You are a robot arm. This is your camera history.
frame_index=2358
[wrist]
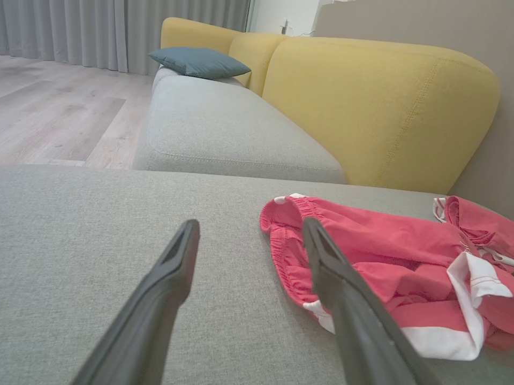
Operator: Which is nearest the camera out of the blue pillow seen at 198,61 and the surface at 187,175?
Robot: The surface at 187,175
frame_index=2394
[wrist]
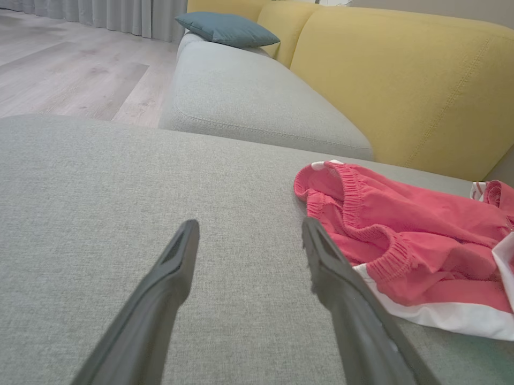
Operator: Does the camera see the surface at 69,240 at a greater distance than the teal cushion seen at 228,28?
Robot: No
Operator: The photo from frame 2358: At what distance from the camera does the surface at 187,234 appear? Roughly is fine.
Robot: 93 millimeters
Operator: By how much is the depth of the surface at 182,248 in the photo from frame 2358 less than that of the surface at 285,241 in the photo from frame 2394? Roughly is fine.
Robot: 160 millimeters
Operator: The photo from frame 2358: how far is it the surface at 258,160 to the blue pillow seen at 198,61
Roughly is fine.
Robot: 1191 millimeters
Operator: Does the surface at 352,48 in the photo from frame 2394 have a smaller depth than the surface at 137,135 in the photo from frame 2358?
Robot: Yes
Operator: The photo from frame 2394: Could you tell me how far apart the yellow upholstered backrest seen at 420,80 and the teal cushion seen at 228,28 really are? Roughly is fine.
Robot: 1195 millimeters
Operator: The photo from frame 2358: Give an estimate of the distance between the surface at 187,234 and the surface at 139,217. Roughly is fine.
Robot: 233 millimeters
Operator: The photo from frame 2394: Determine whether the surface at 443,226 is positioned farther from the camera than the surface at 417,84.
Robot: No
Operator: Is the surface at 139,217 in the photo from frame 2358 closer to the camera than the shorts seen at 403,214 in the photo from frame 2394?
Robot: No
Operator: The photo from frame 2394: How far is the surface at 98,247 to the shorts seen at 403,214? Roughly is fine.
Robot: 267 millimeters
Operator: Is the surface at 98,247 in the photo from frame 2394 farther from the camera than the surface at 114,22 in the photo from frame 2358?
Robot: No
